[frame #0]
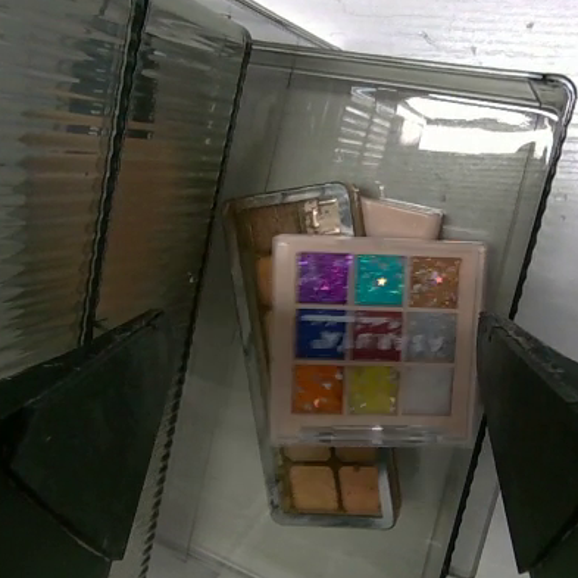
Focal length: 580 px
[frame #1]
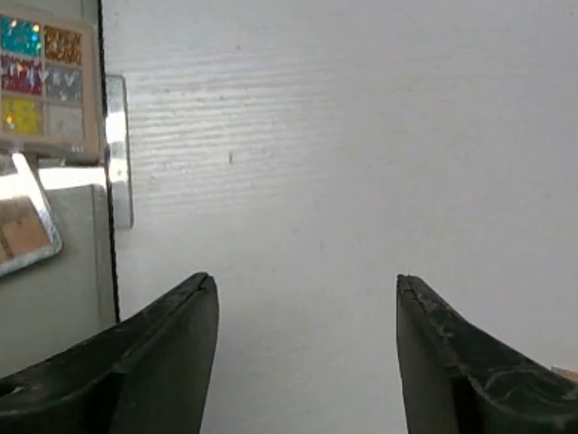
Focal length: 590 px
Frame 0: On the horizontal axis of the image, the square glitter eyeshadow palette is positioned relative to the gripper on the right.
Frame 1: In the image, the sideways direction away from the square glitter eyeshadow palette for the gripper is right.
